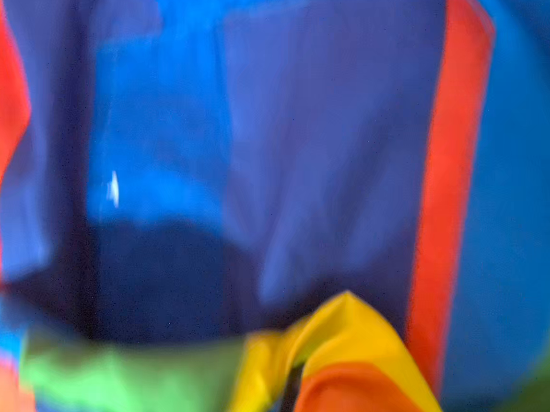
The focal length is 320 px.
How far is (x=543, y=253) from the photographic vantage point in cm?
8.7

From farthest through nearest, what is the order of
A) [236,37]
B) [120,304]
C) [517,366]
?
[120,304]
[236,37]
[517,366]

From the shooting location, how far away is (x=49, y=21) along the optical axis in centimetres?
14.4

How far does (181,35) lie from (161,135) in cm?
3.5

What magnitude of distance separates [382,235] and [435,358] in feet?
0.128

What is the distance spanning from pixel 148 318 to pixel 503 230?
0.126 meters

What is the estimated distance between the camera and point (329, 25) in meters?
0.101

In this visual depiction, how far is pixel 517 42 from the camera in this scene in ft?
0.276

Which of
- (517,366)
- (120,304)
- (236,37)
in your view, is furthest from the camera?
(120,304)

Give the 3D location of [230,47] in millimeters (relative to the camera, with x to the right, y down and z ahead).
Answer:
(-15, -52, 115)

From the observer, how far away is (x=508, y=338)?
91 mm

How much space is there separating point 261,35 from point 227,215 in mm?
59

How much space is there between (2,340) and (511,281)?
0.186 metres

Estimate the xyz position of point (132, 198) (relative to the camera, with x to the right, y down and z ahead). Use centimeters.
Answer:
(-5.4, -0.3, 13.0)

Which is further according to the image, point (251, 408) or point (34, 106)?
point (34, 106)

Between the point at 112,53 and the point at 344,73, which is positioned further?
the point at 112,53

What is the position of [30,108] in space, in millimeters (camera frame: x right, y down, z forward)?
(-97, -37, 140)

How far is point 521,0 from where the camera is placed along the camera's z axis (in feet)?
0.274

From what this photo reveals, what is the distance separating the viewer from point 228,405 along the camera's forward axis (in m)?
0.104

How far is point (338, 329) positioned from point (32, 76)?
150mm

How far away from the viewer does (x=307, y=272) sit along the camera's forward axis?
0.107 metres

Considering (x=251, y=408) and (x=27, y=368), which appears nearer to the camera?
(x=251, y=408)

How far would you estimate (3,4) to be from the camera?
0.489 feet
